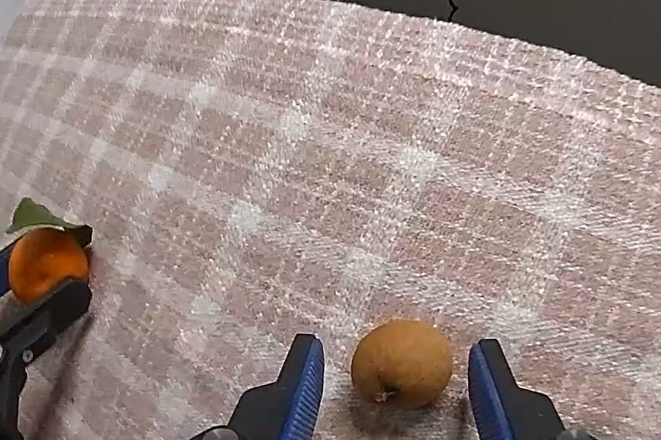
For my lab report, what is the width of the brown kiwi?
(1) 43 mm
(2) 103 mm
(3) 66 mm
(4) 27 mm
4
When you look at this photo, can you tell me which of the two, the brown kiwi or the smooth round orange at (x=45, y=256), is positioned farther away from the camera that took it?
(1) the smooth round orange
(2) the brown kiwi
1
